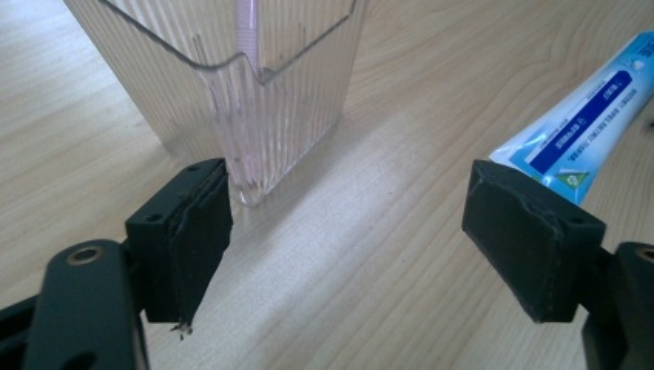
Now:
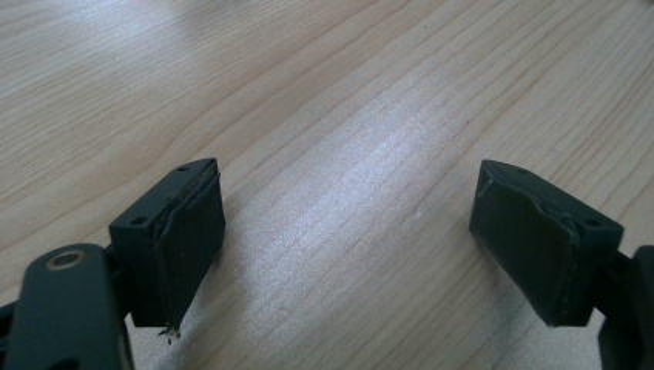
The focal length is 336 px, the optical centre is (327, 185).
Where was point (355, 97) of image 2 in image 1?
[356, 336]
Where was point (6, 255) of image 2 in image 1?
out of view
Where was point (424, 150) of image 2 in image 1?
out of view
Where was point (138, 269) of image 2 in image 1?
on the gripper
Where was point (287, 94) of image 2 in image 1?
[304, 337]
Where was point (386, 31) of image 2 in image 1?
[375, 265]
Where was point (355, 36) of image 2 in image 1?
[352, 271]
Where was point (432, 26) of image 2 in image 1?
[410, 257]
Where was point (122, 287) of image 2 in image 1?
on the gripper
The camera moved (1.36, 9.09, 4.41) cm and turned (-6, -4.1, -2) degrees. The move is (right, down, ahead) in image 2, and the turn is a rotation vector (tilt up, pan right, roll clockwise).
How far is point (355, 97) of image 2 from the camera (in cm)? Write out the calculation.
Same point in image 1: (356, 336)
Lens distortion: small
With the camera's turn undone = (356, 336) rotated by (6, 4.1, 2) degrees = (374, 298)
Shift in y = 298 - 97 = 201 px
Pixels from centre = 298 - 185 = 113 px
Depth = (focal length × move down - pixels from centre × move ahead) / shift = (336 × 9.09 - 113 × 4.41) / 201 = (3054.24 - 498.33) / 201 = 2555.91 / 201 = 12.7 cm
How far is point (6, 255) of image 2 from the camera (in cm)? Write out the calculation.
Same point in image 1: out of view, so can't triangulate
Estimated depth ≈ 9.9 cm
